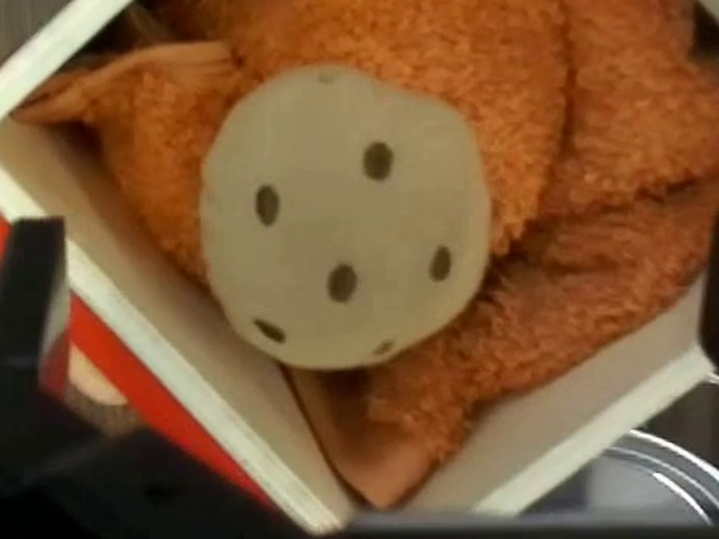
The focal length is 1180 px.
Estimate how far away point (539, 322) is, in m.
0.217
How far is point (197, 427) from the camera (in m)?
0.208
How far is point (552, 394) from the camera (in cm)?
21.0
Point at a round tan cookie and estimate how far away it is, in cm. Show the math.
Pixel: (345, 216)
Edge pixels: (345, 66), (345, 369)
Span in the image = 369 - 66 = 303 px
Actual span ≈ 5.3 cm
Depth = focal length * actual span / span in the image = 1180 * 5.3 / 303 = 20.6 cm
